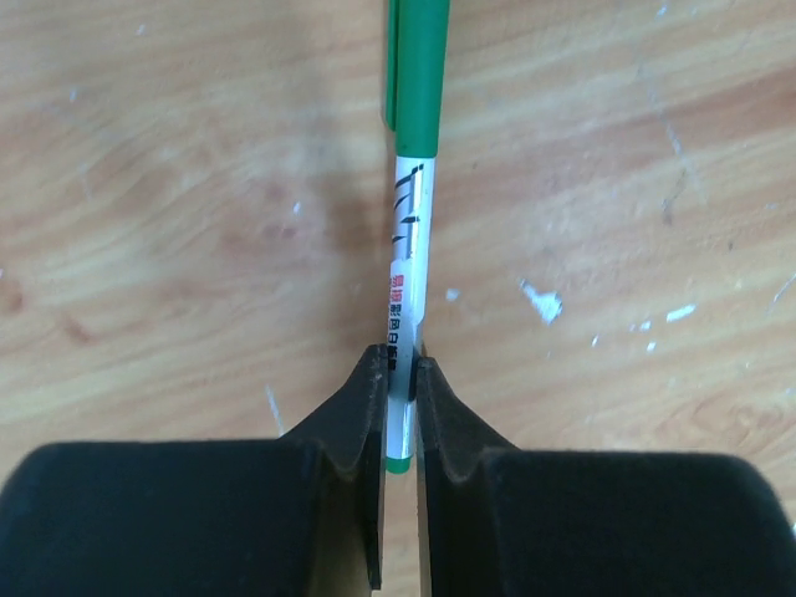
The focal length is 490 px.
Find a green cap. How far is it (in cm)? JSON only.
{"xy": [418, 62], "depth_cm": 11.2}
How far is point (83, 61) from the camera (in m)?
0.12
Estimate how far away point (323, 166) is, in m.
0.13
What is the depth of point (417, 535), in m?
0.18
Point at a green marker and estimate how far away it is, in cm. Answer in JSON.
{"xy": [406, 268], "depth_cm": 12.8}
